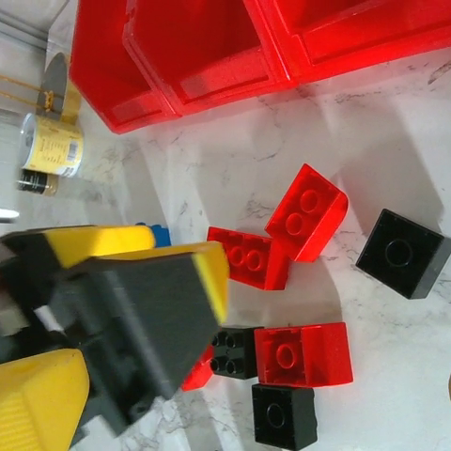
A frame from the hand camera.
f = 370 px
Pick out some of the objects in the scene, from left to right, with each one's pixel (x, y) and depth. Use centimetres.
1. yellow labeled can: [48, 146]; 47.8 cm
2. red plastic bin: [101, 69]; 35.7 cm
3. red plastic bin: [200, 54]; 29.4 cm
4. black toy block: [284, 417]; 20.2 cm
5. red toy block: [310, 356]; 19.6 cm
6. red toy block: [312, 209]; 20.7 cm

